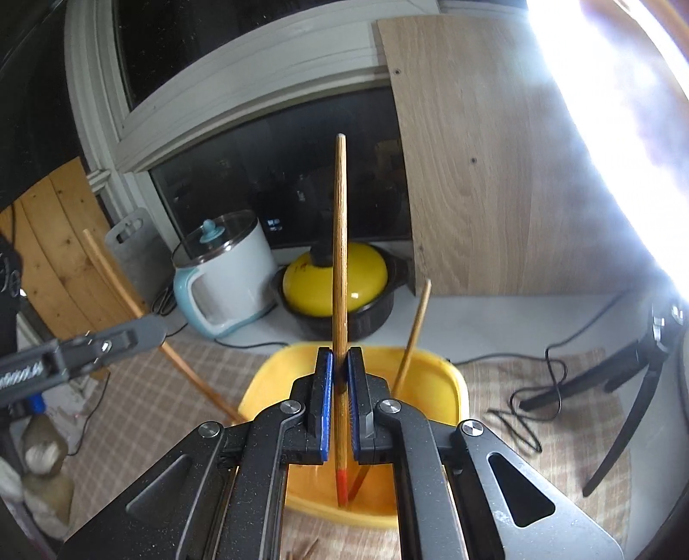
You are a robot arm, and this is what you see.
Estimate the distance from the camera to the chopstick at (339, 267).
5.3 inches.
please estimate depth for the spot at (529, 286)
13.2 inches.
Determine whether the spot at (177, 406) is positioned farther from the camera than the tub at (452, 388). True or false?
True.
